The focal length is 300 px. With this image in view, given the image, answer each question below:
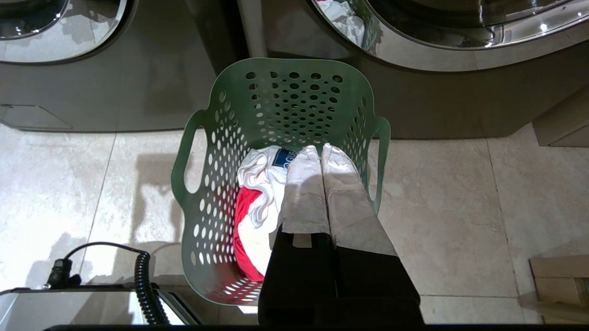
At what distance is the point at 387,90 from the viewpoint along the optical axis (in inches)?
22.32

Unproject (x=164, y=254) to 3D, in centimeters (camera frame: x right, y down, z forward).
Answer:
(-29.9, 20.9, 68.1)

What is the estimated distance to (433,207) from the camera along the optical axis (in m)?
0.71

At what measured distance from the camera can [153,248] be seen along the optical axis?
27.10 inches

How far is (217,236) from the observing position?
1.724 feet

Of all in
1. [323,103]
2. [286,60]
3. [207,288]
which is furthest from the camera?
[323,103]

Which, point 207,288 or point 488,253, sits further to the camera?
point 488,253

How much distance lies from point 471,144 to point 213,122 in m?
0.65

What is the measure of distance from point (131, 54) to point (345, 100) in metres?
0.39

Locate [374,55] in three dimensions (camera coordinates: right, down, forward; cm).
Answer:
(12.6, -17.2, 46.6)

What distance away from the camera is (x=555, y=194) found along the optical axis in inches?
28.36

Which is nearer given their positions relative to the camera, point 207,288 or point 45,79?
point 207,288

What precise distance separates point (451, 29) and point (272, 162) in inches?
15.04

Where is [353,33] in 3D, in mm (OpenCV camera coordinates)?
(84, -188, 425)

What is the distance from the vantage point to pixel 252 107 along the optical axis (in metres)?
0.60

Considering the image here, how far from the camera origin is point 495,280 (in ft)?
2.15

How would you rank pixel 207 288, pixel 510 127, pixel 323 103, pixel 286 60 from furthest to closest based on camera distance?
pixel 510 127 > pixel 323 103 > pixel 286 60 > pixel 207 288

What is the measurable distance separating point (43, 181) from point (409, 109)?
2.974ft

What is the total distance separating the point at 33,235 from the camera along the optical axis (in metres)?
0.70

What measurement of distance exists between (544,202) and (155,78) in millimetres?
933

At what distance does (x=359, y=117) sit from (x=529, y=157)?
53.5 cm

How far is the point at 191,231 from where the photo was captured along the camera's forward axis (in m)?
0.42

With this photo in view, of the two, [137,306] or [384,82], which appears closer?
[137,306]
